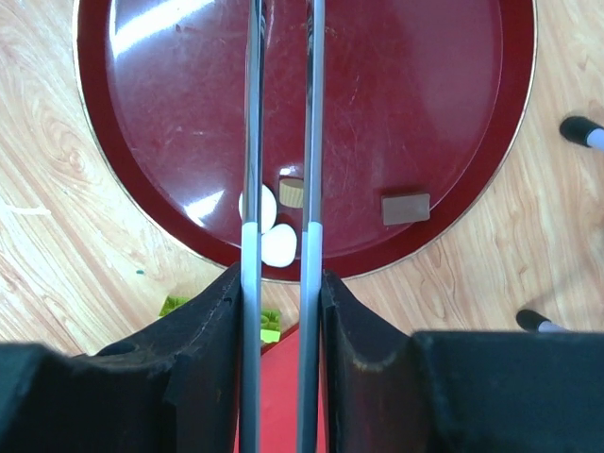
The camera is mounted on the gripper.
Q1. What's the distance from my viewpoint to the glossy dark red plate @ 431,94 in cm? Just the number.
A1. 29.7

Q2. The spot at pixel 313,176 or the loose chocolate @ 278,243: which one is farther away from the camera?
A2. loose chocolate @ 278,243

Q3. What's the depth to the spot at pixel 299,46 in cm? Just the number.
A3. 27.8

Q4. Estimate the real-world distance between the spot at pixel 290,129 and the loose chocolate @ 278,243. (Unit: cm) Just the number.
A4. 8.5

